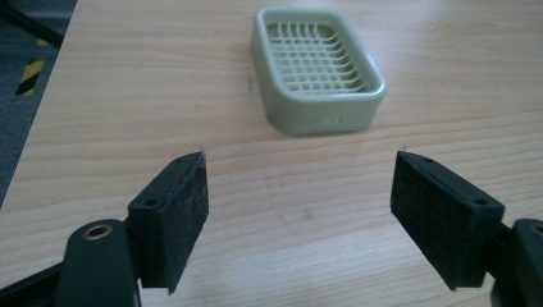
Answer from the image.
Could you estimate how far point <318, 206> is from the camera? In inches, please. The camera is 6.8 inches from point <318, 206>.
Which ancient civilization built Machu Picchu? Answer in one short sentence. Machu Picchu was built by the Inca.
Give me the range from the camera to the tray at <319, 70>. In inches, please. Looks like 8.9 inches.
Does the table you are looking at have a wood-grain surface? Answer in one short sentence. Yes, the table has a light wood-grain surface.
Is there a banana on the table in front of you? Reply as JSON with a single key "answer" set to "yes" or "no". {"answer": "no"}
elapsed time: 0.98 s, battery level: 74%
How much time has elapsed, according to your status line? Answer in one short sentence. The elapsed time is 0.98 s.
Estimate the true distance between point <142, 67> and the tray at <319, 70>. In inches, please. Roughly 5.7 inches.
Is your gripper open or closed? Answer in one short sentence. My gripper is open.
